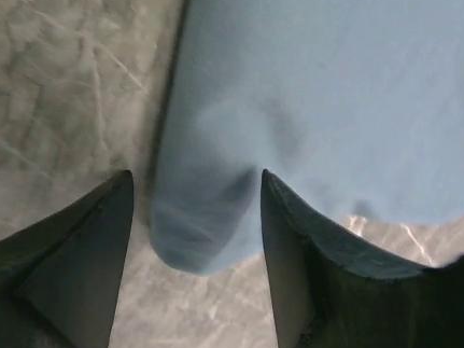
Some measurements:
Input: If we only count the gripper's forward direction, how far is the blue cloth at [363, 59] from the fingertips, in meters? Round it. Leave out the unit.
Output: 0.05
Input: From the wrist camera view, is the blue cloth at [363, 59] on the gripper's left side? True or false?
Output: false
